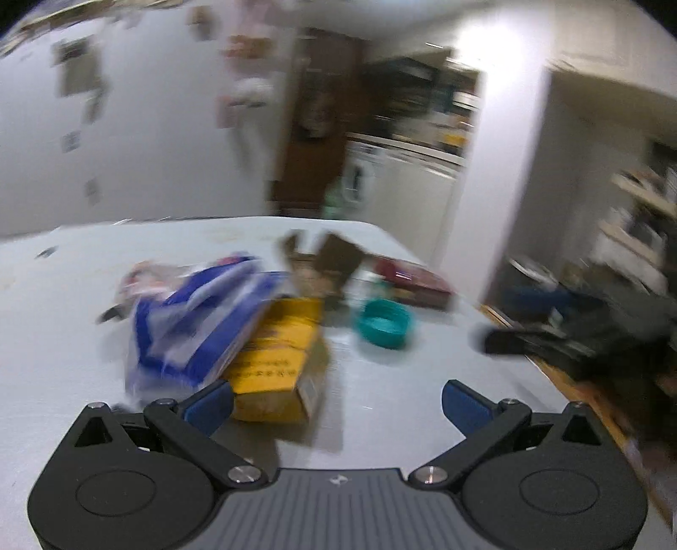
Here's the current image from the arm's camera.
What distance separates the surface at (256, 240) from the surface at (354, 160) in meters? No need to be exact.
Around 2.6 meters.
Which is farther out, the surface at (521, 252) or the surface at (354, 160)?
The surface at (354, 160).
depth from camera for the surface at (338, 69)
Answer in meters. No need to be exact.
Around 2.4 meters.
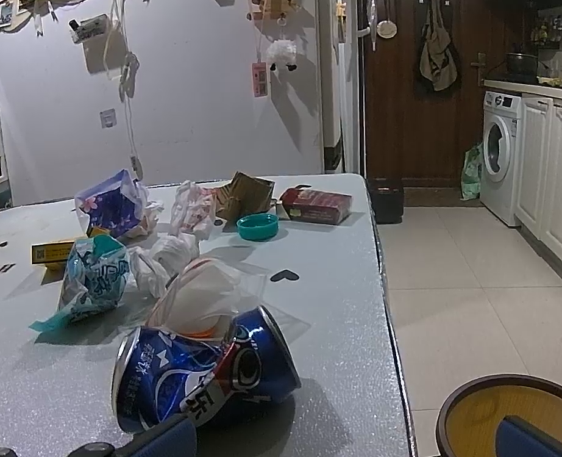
What distance separates the surface at (150, 242) from the surface at (417, 307) in meters? No need to be exact.
Around 1.4 meters.
Which is farther out, the surface at (467, 76) or the surface at (150, 242)?
The surface at (467, 76).
depth from camera for the surface at (327, 92)
Answer in meters. No need to be exact.
Around 1.3 meters.
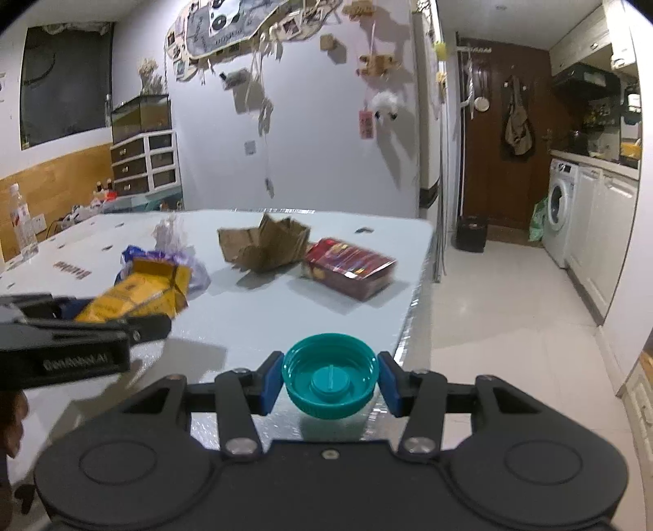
What distance separates the surface at (460, 90) from the surface at (427, 207) in meters? No need to be exact.
Around 2.0 meters.
Which is farther out, the surface at (321, 105) or the surface at (547, 141)?
The surface at (547, 141).
depth from camera for the surface at (427, 207)
Answer in meters. No need to be exact.
Around 1.0 meters.
